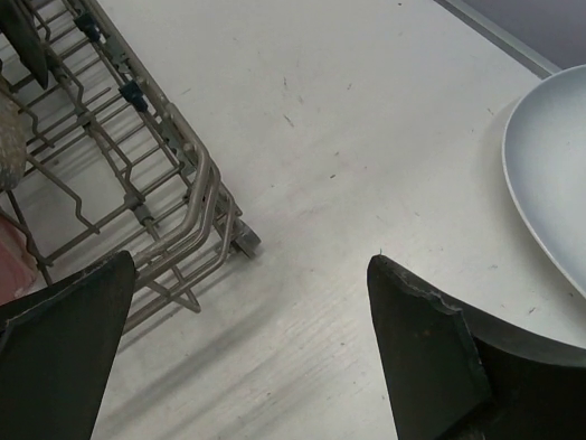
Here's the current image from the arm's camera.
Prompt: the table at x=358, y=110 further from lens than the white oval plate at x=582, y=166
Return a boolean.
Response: True

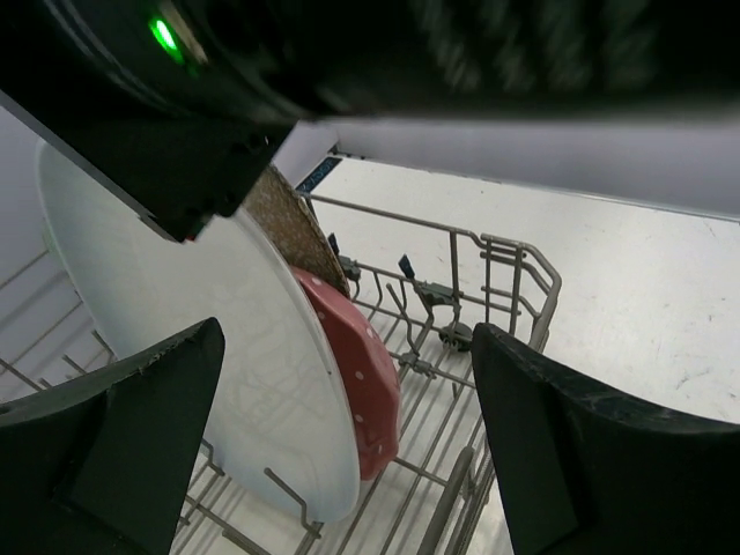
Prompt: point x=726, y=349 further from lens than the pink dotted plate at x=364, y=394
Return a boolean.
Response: True

